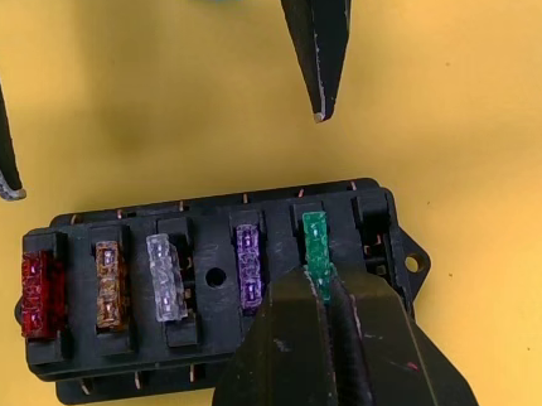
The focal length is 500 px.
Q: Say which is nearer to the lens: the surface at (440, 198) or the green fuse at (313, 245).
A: The green fuse at (313, 245)
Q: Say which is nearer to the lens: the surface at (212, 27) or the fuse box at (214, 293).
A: The fuse box at (214, 293)
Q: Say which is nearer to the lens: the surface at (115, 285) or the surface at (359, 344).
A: The surface at (359, 344)
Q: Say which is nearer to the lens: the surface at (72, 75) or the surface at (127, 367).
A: The surface at (127, 367)
